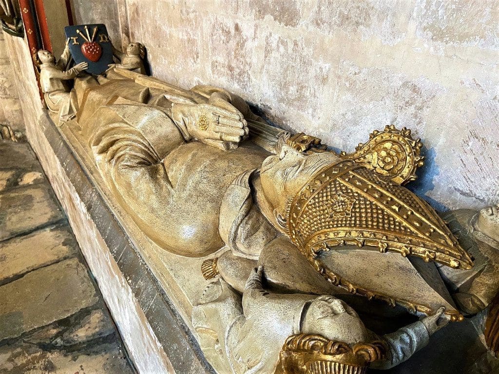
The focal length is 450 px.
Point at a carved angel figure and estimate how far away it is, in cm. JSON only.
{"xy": [58, 82], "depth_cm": 220.2}
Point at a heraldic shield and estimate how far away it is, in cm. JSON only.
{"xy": [90, 46], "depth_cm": 217.4}
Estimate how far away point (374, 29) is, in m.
1.20
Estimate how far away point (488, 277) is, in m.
0.93
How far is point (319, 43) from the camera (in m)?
1.36
